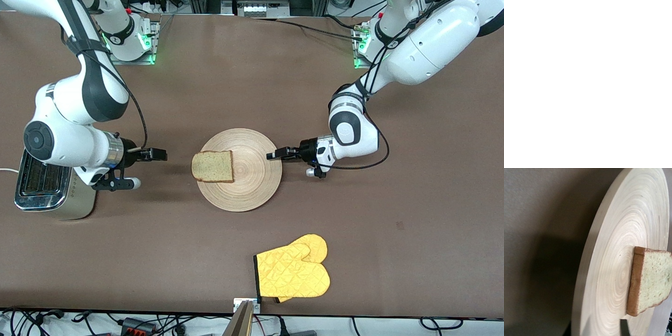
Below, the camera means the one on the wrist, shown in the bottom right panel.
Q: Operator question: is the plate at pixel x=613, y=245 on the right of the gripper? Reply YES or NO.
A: YES.
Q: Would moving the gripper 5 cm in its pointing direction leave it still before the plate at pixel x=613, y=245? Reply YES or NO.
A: NO.
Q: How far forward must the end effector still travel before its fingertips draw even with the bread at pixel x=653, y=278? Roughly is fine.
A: 15 cm.
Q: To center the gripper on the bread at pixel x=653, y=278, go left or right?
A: Right.
